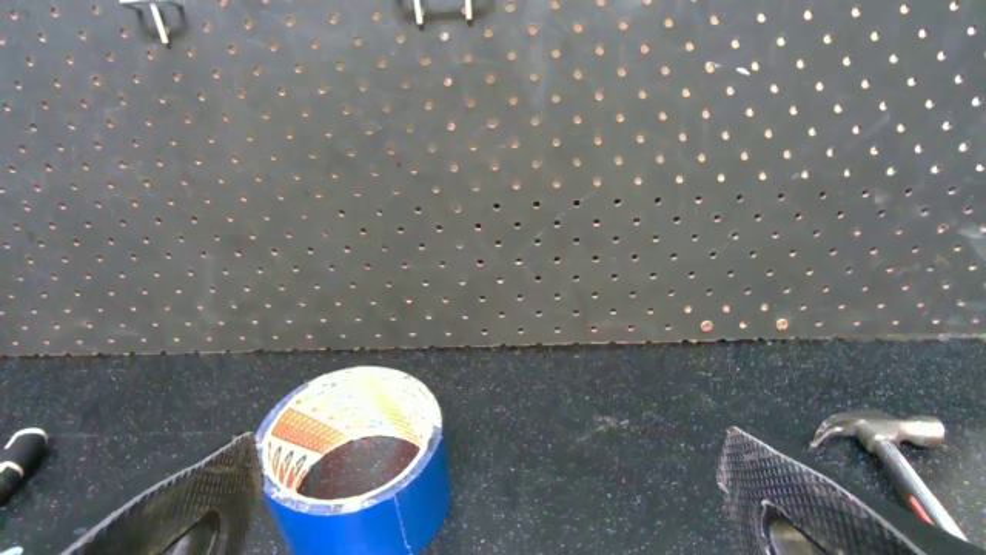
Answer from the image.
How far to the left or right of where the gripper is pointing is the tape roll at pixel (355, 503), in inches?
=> Left 2.3 inches
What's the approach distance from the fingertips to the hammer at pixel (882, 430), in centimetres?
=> About 12.7 centimetres
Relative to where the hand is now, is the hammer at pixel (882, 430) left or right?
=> Right
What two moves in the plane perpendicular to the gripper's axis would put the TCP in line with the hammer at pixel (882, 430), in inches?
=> Right 8.1 inches, then down 4.8 inches
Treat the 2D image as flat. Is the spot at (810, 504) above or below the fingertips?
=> Below
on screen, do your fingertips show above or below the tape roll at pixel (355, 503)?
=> Above
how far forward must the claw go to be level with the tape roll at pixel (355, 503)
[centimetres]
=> About 6.8 centimetres
